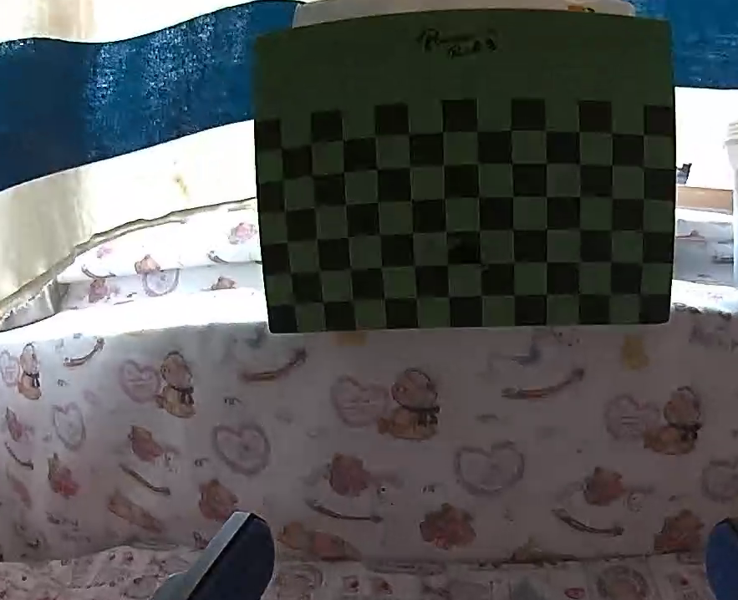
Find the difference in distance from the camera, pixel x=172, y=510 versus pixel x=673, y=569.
7.7 cm.
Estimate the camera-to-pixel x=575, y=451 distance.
23.1 cm.
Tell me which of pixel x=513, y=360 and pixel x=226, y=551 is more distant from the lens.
Pixel x=513, y=360.
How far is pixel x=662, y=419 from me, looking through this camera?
21.6 cm.
